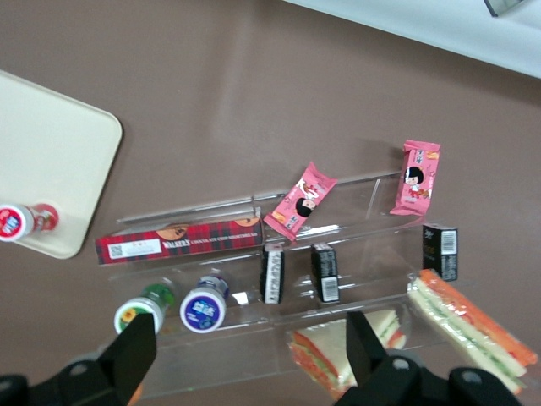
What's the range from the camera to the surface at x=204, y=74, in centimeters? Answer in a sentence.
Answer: The z-distance from the camera to the surface at x=204, y=74 is 56.5 cm.
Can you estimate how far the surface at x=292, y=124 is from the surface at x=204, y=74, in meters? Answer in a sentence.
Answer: The vector from the surface at x=204, y=74 to the surface at x=292, y=124 has a length of 0.176 m.
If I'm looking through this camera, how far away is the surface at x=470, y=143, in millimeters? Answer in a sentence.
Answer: The z-distance from the camera to the surface at x=470, y=143 is 588 mm.
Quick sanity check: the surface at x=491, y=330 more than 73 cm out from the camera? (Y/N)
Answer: N.
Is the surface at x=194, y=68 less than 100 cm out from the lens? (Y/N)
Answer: Y.
